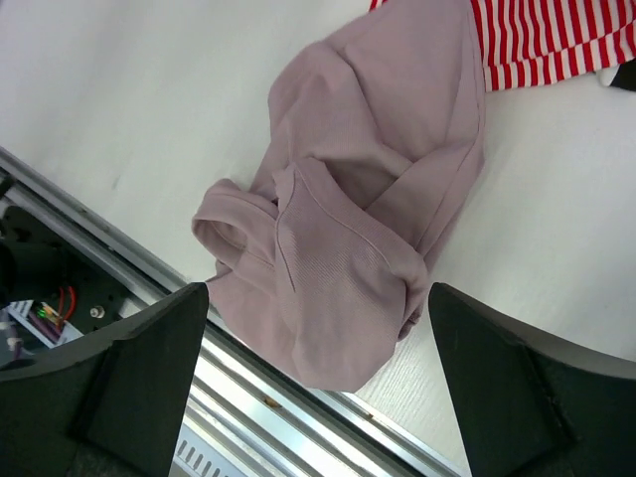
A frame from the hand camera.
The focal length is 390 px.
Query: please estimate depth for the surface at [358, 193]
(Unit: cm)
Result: 32.0 centimetres.
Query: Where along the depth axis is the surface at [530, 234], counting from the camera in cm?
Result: 30.3 centimetres.
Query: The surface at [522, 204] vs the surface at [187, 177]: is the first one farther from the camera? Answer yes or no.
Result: No.
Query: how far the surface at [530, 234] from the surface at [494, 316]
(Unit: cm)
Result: 22.9 centimetres.
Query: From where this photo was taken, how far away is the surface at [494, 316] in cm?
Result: 10.8 centimetres.
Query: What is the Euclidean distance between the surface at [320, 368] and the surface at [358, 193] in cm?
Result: 14.3 centimetres.
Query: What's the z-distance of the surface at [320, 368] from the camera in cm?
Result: 30.2 centimetres.
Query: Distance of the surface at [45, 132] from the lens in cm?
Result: 44.5 centimetres.
